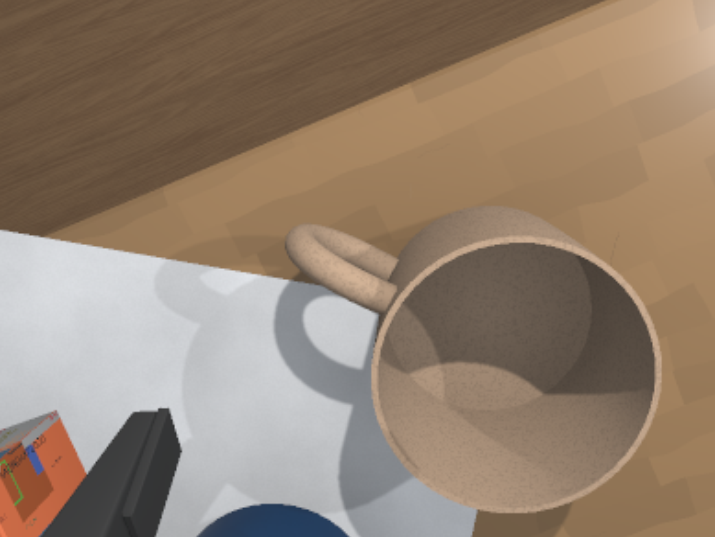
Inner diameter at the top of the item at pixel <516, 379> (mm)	79 mm
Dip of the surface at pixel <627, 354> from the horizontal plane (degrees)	90°
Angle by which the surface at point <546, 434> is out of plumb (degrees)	1°
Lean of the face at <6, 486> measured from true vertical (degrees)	0°
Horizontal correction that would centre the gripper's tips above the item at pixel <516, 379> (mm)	25 mm
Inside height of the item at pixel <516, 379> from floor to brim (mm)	66 mm
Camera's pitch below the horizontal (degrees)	77°
